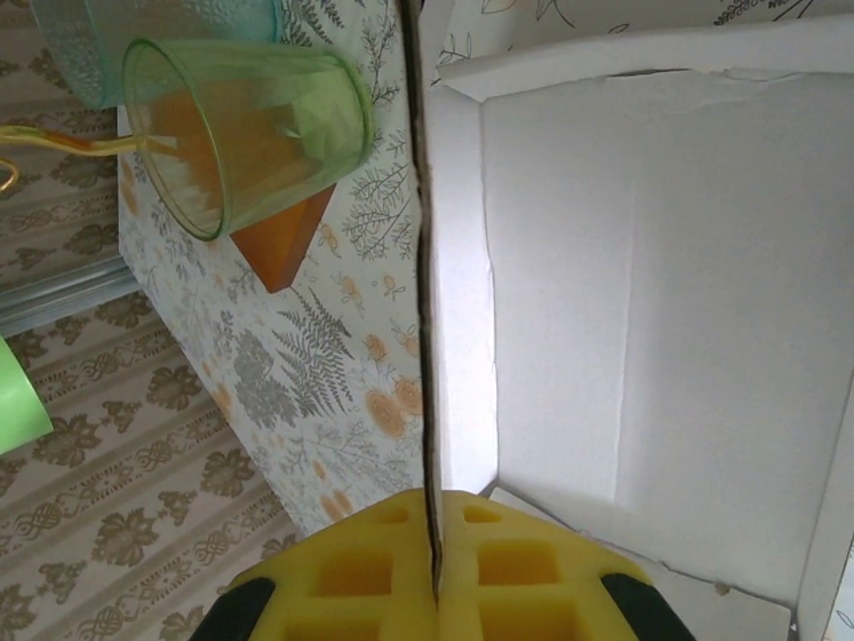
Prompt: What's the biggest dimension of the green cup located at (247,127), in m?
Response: Approximately 0.11 m.

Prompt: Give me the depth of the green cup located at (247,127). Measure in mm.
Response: About 204 mm from the camera.

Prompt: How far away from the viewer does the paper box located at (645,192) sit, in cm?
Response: I'd estimate 18 cm.

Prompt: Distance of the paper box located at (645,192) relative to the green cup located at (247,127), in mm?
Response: That's roughly 152 mm.

